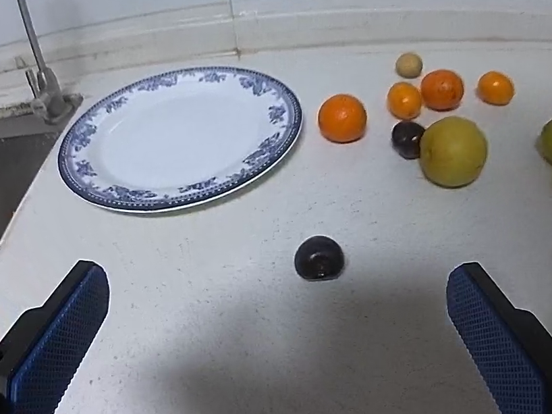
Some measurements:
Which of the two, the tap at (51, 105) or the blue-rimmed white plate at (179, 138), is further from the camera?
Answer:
the tap
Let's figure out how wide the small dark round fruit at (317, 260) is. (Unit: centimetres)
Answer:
roughly 2.8 centimetres
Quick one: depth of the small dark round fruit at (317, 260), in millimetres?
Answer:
roughly 221 millimetres
